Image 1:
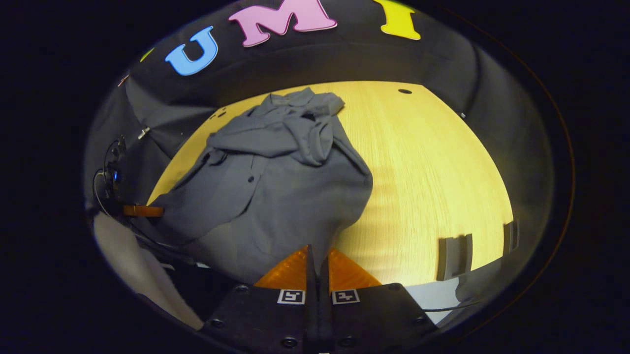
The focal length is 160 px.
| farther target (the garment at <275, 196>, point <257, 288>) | garment at <275, 196> |
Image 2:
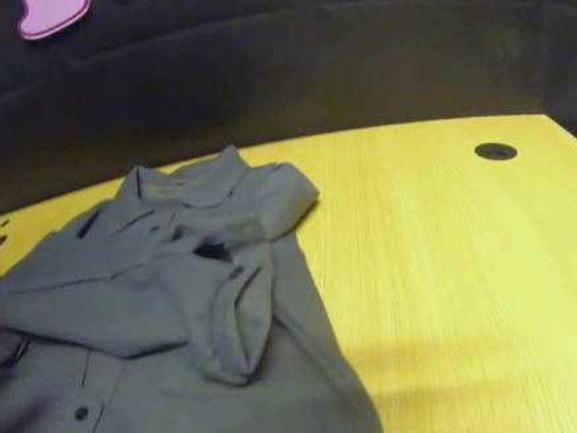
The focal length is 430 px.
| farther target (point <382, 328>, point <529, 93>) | point <529, 93> |
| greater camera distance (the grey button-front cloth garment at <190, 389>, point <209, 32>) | point <209, 32> |
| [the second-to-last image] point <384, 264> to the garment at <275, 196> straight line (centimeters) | 19.1 |
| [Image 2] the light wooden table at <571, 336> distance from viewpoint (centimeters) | 24.0 |
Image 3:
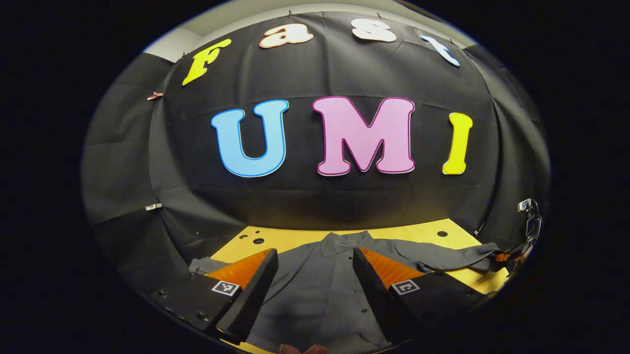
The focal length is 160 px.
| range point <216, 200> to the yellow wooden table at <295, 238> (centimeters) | 44.3 |
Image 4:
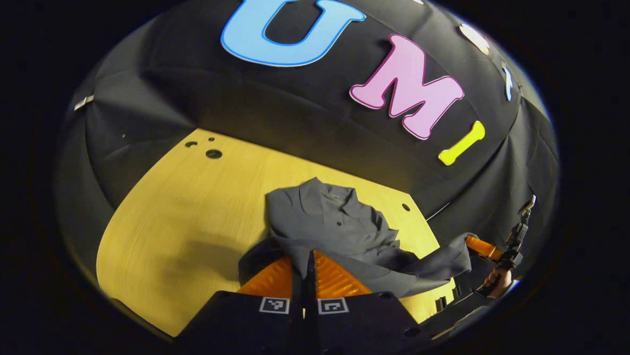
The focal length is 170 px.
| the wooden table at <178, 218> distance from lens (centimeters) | 26.9 |
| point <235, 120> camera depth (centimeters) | 48.1 |
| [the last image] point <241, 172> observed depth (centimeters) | 47.8 |
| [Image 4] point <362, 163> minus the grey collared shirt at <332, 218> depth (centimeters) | 15.3 |
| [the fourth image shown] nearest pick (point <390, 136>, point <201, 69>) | point <201, 69> |
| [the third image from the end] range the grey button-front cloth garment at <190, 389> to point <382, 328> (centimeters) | 14.9 |
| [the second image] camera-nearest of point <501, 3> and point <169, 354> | point <169, 354> |
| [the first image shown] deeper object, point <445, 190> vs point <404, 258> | point <445, 190> |
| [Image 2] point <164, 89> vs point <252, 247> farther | point <164, 89> |
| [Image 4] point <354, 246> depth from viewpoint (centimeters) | 41.9 |
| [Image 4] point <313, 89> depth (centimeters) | 38.6 |
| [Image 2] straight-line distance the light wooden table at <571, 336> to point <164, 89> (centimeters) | 59.0 |
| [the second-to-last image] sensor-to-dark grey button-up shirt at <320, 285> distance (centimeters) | 37.0 |
